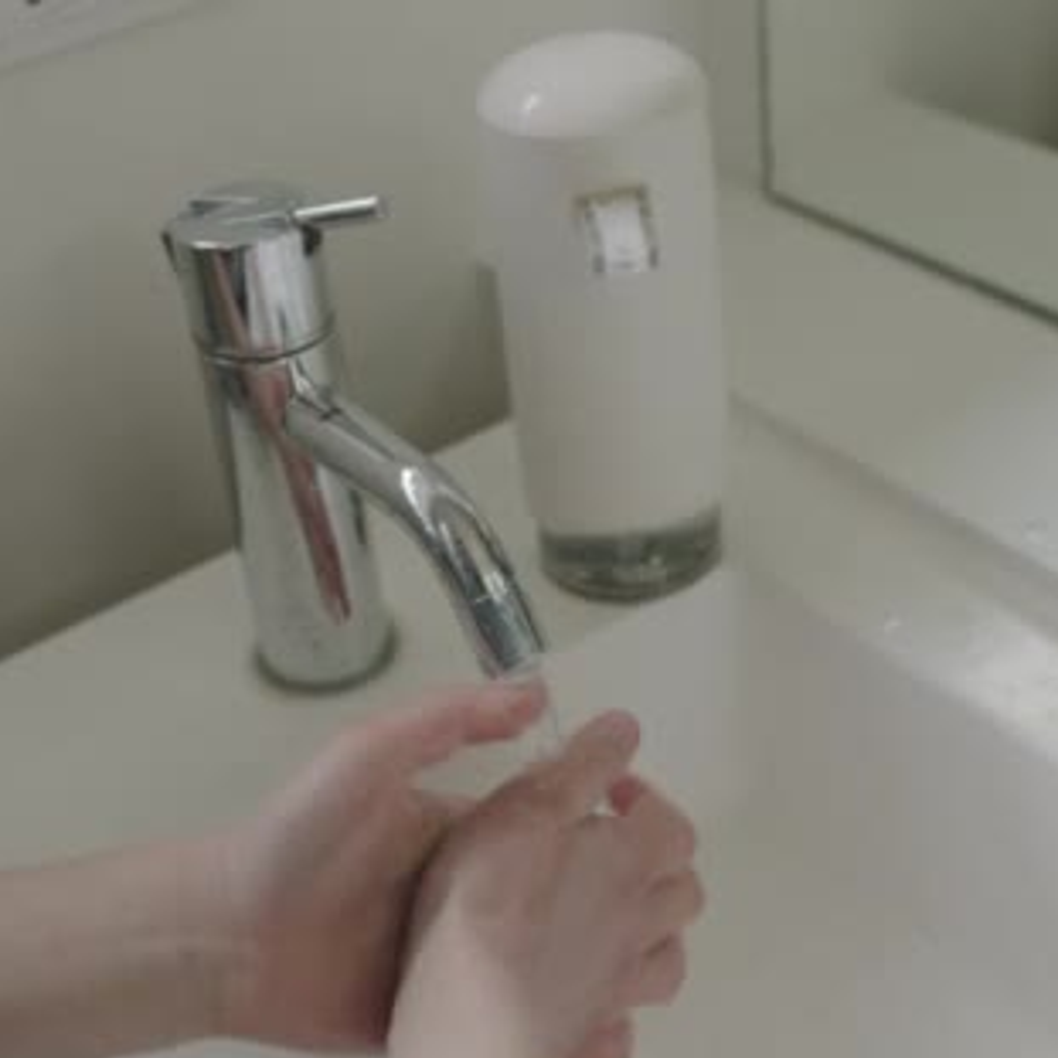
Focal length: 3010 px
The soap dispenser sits 93.3 centimeters from the camera.
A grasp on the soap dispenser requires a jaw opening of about 6.8 centimeters.
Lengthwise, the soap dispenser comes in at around 17.5 centimeters.
